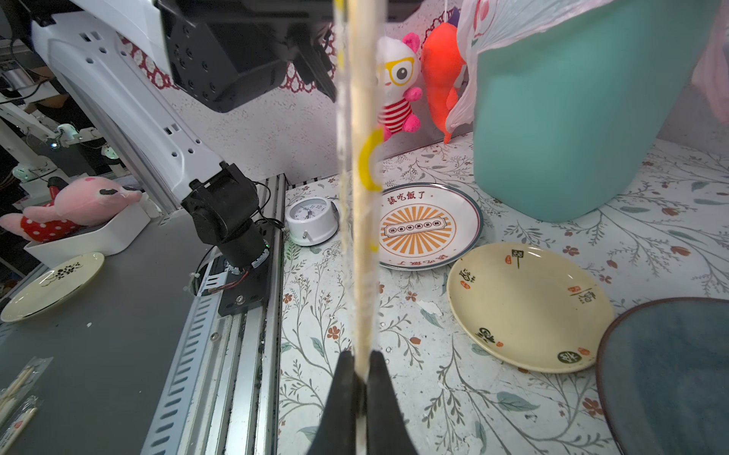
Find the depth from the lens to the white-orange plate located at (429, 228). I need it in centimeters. The white-orange plate located at (429, 228) sits about 40.5 centimeters away.
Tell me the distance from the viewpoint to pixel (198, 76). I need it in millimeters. About 196 millimeters.
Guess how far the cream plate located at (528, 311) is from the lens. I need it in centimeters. Around 27.6 centimeters.
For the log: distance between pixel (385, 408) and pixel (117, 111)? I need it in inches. 15.4 inches or so.
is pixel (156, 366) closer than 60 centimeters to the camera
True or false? True
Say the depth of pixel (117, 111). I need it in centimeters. That's 28.6 centimeters.
